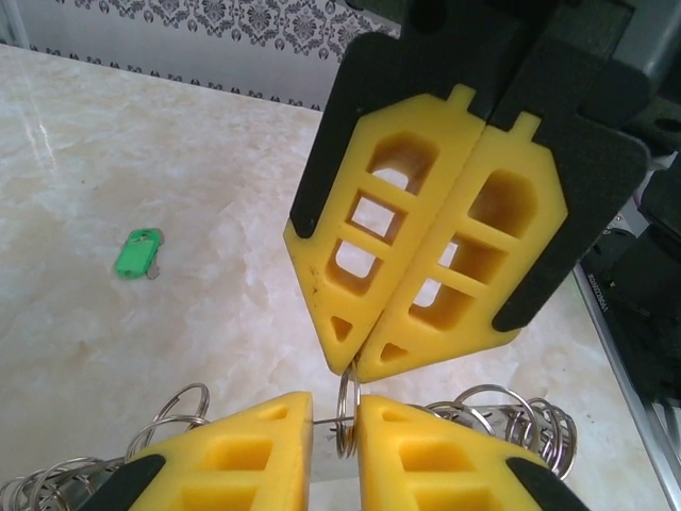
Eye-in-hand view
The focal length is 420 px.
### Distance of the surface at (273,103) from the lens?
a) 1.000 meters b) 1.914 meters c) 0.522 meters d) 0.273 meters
c

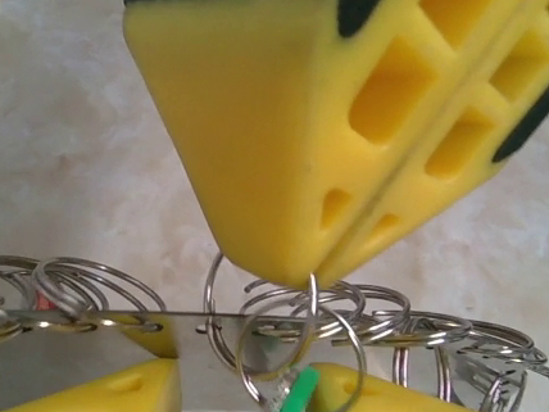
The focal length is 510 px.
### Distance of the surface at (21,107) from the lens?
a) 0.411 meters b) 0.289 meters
b

